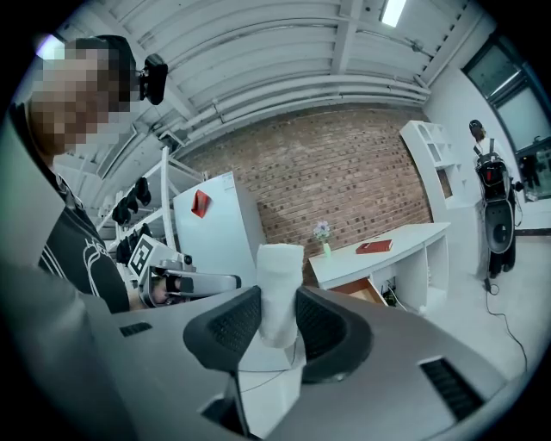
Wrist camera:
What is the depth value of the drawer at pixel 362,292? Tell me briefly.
Relative to the camera, the drawer at pixel 362,292 sits at a depth of 0.77 metres.

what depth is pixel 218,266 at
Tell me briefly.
The depth of pixel 218,266 is 0.79 metres.

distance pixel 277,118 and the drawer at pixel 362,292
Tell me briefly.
A straight line from pixel 277,118 to the drawer at pixel 362,292 would be 2.19 metres long.

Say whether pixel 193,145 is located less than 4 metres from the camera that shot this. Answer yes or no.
yes

